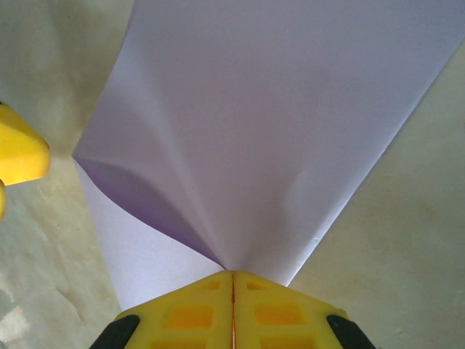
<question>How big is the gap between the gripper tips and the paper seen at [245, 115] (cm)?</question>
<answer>5.5 centimetres</answer>
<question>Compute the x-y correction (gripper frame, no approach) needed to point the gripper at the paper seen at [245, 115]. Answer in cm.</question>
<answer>right by 0.4 centimetres, then up by 5.1 centimetres</answer>
